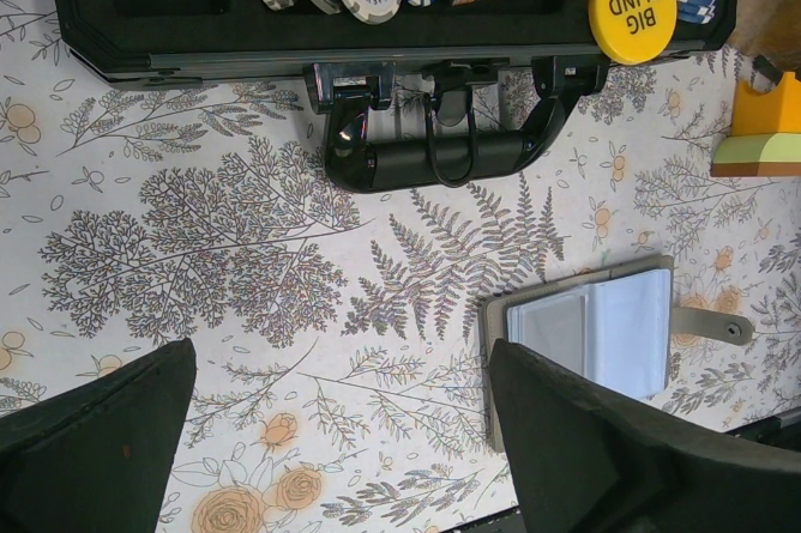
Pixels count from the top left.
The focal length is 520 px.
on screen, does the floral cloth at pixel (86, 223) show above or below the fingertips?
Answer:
above
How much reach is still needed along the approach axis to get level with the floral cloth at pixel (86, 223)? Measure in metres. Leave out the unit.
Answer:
0.089
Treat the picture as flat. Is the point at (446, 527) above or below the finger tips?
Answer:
below
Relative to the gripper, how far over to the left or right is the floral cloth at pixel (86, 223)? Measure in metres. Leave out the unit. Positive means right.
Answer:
-0.117
